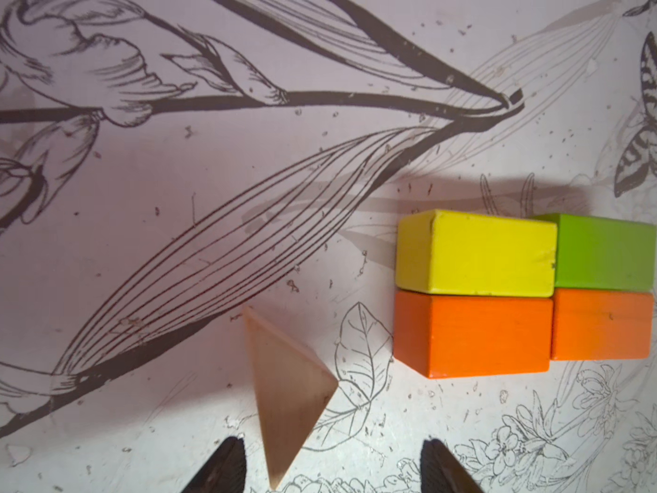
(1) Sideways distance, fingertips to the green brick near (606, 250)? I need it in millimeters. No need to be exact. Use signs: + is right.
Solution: 121
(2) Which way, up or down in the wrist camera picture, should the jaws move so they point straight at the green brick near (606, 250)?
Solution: up
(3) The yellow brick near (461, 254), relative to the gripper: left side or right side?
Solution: right
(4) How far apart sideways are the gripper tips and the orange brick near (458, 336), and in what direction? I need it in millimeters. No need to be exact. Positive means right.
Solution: 47
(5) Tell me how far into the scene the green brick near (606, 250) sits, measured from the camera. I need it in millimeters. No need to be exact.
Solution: 142
